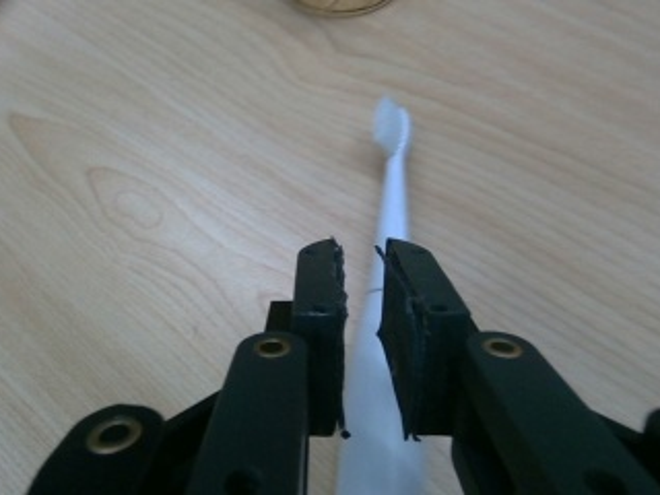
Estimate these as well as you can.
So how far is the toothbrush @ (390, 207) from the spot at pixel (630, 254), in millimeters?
Looks like 89 mm.

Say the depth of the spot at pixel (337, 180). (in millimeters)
Around 184 mm.

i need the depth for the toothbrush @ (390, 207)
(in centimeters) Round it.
18 cm or so.

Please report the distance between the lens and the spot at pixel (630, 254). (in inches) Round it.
6 in from the camera.

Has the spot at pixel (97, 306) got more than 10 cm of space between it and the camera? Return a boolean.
true

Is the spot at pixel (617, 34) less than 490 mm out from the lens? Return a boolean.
true

